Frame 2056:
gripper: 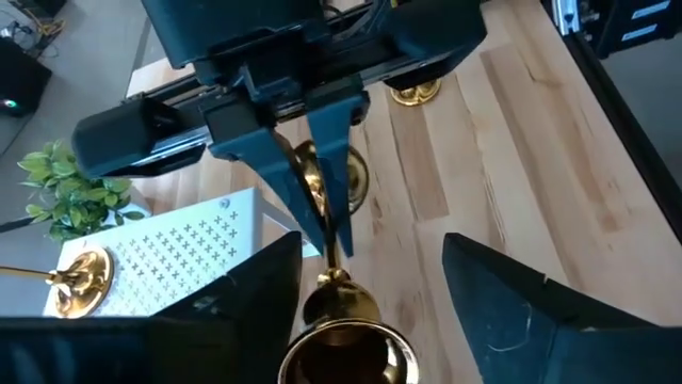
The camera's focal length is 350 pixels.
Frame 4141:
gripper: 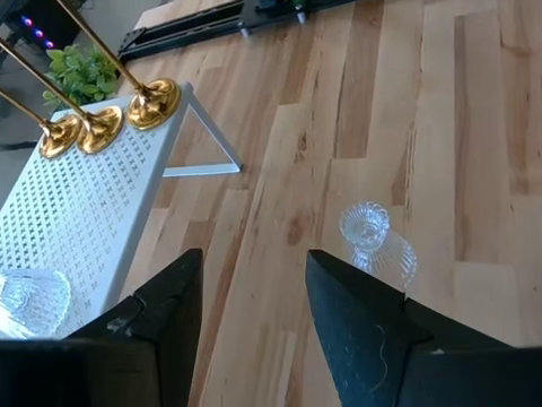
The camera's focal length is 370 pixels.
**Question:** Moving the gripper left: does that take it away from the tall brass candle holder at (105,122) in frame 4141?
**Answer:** No.

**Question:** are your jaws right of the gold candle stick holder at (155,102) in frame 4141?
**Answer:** Yes.

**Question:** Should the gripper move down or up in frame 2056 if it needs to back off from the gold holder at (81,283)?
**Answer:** Up.

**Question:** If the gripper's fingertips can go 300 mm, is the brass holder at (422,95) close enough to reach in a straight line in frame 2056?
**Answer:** No.

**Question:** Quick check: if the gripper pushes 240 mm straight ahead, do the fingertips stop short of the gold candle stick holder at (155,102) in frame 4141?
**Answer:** Yes.

